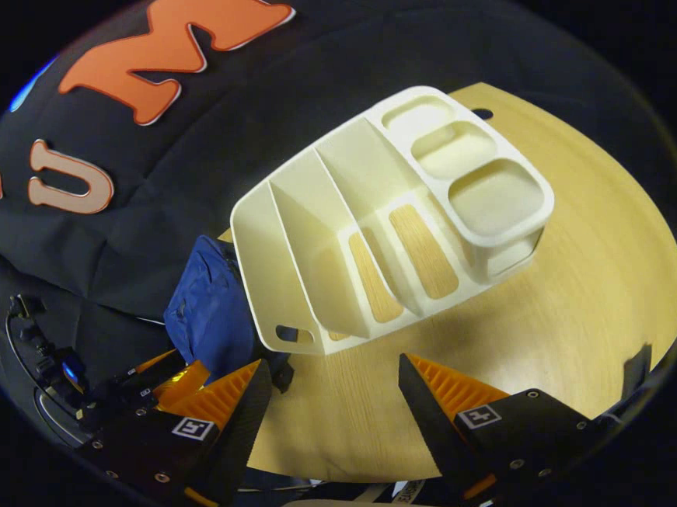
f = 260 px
Q1. Depth to the schoolbag at (209, 314), please. (in millimeters)
A1. 409 mm

Q2. How far does the bookshelf at (390, 221) lie from the point of view of this shot in millimeters?
A2. 413 mm

Q3. Check: the spot at pixel (239, 225) nearer than 800 mm to camera? Write 1 for yes and 0 for no.
A3. 1

Q4. I'd like to know which is nearer the camera: the spot at pixel (445, 137) or the spot at pixel (304, 109).
A4. The spot at pixel (445, 137)

